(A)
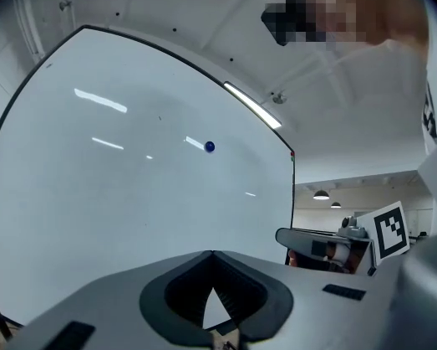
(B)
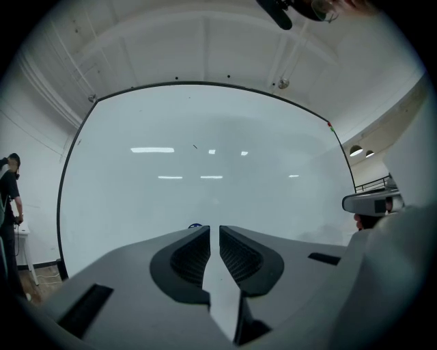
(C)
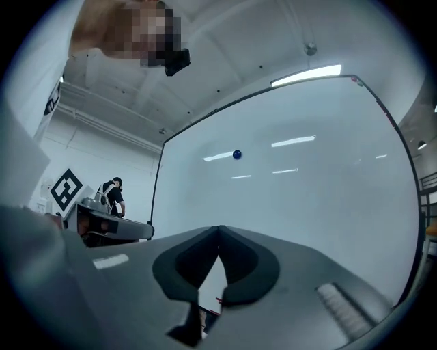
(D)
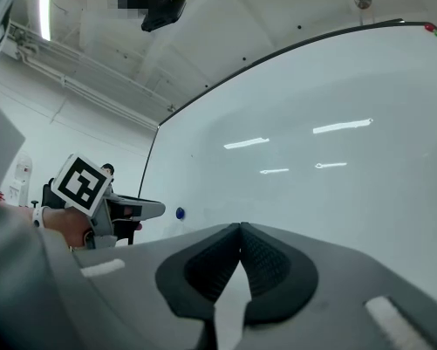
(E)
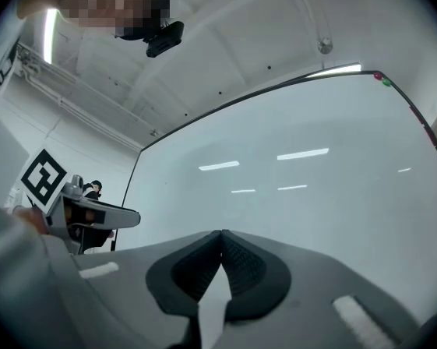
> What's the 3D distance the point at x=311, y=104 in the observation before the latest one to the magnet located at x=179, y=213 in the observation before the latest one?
Roughly 36.9 centimetres
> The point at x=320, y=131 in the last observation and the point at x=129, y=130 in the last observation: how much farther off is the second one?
Roughly 215.6 centimetres
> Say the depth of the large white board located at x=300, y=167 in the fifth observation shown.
Roughly 18.1 centimetres
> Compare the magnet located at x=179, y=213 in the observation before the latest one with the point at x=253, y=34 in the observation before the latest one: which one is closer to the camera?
The magnet located at x=179, y=213 in the observation before the latest one
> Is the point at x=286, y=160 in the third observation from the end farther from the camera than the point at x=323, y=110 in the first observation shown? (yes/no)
No
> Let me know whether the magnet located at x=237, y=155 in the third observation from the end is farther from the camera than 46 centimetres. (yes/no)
No
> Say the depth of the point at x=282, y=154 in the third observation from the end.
Roughly 25.8 centimetres
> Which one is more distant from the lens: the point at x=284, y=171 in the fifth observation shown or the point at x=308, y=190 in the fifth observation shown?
The point at x=284, y=171 in the fifth observation shown
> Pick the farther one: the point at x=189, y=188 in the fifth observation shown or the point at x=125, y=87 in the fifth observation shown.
The point at x=125, y=87 in the fifth observation shown
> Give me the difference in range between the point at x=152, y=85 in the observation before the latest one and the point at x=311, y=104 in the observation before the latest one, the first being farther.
Roughly 236.9 centimetres
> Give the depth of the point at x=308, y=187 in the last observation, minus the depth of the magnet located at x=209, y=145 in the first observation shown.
-19.5 centimetres
